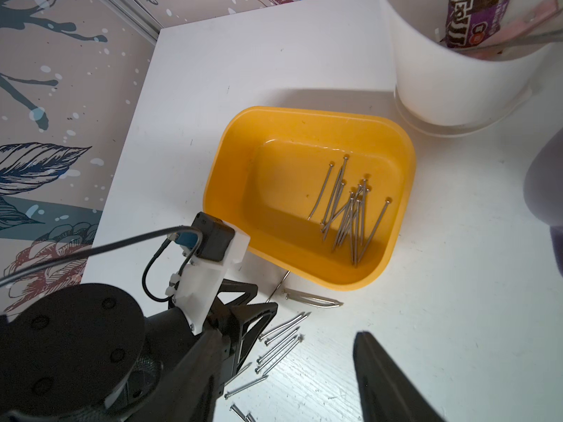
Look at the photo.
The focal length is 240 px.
(1) Which is farther away in this picture, point (558, 163) or point (422, 354)?
Solution: point (422, 354)
(2) distance point (461, 231) and point (93, 388)
Report lengths in mm. Digits only.
Solution: 300
(3) What's the distance to point (483, 341) from the camera position (mm)? Digits only.
Solution: 217
(4) How far is point (89, 298) to point (422, 354) (mm)? Digits only.
Solution: 280
(5) How far into the scene is point (89, 298), counting from the camera (mm)? Digits only.
Solution: 122
(6) I'd like the distance from the camera to point (93, 388). Report lengths in mm. Digits only.
Solution: 106
